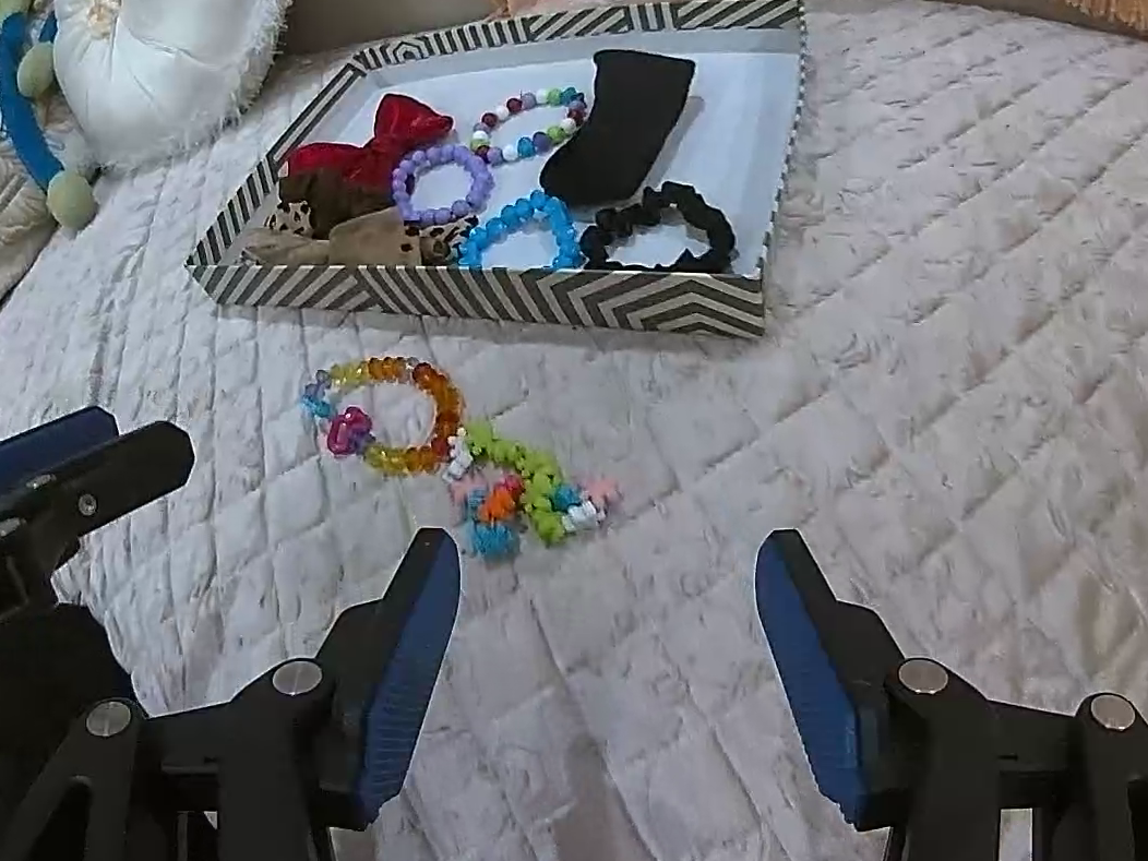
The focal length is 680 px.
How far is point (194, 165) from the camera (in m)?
0.527
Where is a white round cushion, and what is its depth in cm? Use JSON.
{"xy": [169, 1], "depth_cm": 44.9}
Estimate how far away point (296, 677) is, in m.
0.075
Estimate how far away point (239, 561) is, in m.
0.251
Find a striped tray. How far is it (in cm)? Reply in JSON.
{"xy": [679, 302], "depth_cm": 24.5}
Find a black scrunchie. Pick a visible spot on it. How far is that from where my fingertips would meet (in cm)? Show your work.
Where the fingertips would meet: at (602, 561), depth ≈ 12.9 cm
Black scrunchie: at (619, 224), depth ≈ 29.1 cm
Ahead = object depth - fingertip depth = 29.1 - 12.9 = 16.2 cm
Right of the fingertips ≈ 0.9 cm
Down from the fingertips ≈ -10.3 cm
Total distance = √(ahead² + right² + down²) = √(16.2² + 0.9² + (-10.3)²) = 19.2 cm
